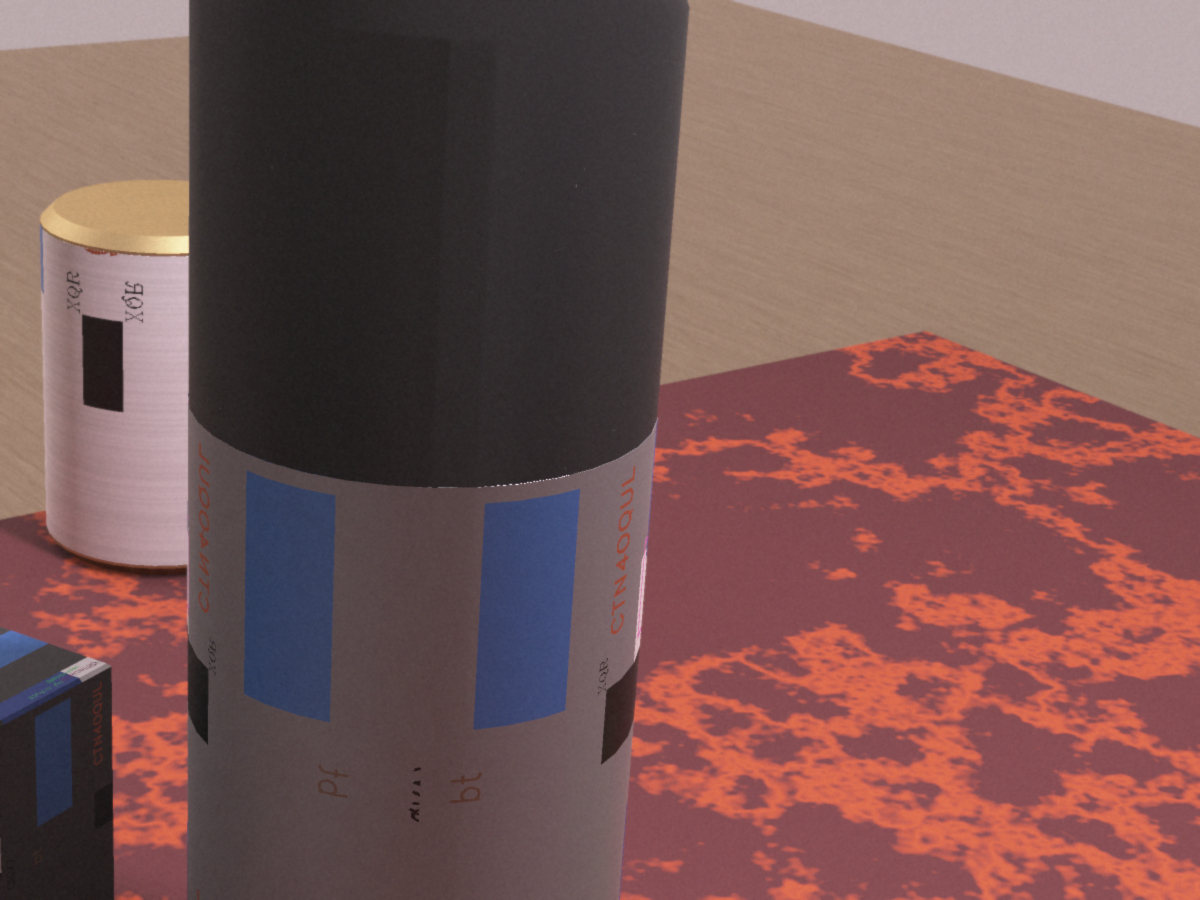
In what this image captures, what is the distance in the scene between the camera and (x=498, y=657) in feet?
1.348

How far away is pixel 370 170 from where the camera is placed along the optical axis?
0.376 m

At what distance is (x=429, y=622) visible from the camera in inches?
15.93

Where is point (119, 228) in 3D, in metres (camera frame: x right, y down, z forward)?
(-0.144, -0.066, 0.691)

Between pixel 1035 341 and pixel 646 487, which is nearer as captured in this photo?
pixel 646 487

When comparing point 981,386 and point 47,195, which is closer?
point 981,386

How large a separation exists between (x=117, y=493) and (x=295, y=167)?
35.0 centimetres

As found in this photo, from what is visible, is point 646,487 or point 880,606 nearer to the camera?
point 646,487

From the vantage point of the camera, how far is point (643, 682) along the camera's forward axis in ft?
2.221

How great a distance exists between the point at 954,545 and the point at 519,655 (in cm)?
40.1

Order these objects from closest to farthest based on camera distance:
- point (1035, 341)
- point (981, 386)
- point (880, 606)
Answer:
point (880, 606)
point (981, 386)
point (1035, 341)

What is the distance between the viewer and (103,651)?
0.673m

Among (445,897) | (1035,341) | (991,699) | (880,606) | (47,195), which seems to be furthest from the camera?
(47,195)

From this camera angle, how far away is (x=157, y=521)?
2.342ft

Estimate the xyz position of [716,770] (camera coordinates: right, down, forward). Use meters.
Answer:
(0.032, 0.087, 0.630)

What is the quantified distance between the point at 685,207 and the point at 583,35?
4.080 m

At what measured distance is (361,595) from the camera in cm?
40.3

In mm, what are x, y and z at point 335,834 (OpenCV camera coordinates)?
(-48, 70, 421)

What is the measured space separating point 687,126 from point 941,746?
4501 mm

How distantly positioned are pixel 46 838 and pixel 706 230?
3.835m

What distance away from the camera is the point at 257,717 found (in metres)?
0.421

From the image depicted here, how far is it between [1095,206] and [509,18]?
441.7cm

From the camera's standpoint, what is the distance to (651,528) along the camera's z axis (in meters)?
0.786
